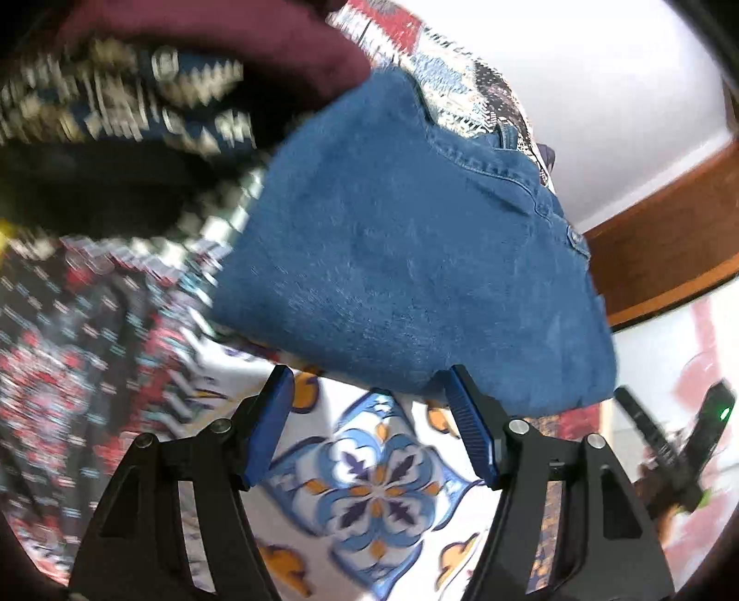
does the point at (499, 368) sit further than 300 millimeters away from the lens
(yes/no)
No

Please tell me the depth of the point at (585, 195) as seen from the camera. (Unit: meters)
About 1.455 meters

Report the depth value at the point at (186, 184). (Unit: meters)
About 0.120 meters

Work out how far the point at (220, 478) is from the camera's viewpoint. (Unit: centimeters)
About 5.1 centimeters

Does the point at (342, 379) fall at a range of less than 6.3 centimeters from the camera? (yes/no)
No

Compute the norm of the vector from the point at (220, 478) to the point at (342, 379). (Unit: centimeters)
About 8.0 centimeters

